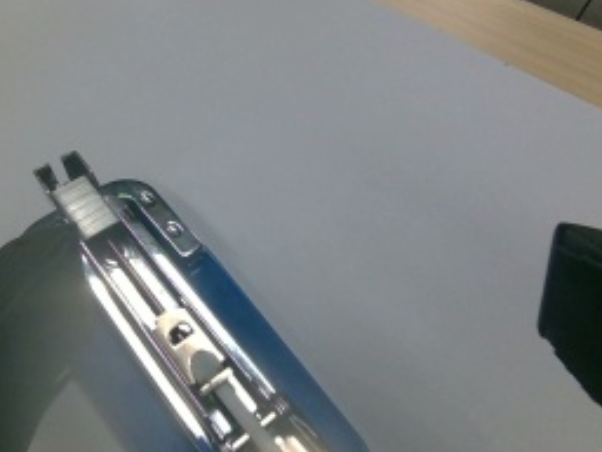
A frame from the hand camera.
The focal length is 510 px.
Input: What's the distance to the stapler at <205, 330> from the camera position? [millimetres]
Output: 134 millimetres
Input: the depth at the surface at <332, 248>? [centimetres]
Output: 18.8 centimetres
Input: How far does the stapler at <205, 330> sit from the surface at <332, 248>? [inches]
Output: 2.7 inches
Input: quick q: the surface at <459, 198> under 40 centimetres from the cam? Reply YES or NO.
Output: YES
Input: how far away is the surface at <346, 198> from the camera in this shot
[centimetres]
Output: 20.2 centimetres
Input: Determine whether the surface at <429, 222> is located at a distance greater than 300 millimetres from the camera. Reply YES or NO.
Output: NO
